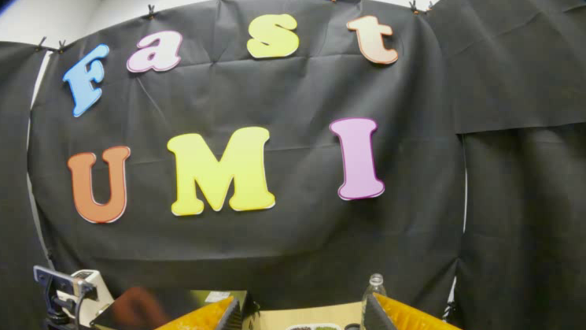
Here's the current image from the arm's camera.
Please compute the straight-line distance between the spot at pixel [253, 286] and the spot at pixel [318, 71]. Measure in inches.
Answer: They're about 34.8 in apart.
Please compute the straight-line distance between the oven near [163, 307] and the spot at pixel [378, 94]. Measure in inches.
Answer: They're about 39.0 in apart.
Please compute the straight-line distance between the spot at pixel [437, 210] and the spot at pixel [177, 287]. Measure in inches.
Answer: They're about 39.5 in apart.
